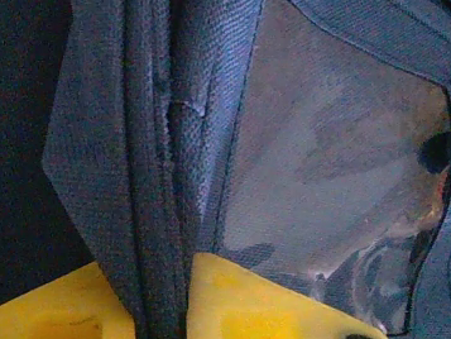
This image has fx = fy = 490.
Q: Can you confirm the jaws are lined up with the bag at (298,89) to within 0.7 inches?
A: nope
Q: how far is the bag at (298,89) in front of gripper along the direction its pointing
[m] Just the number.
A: 0.055
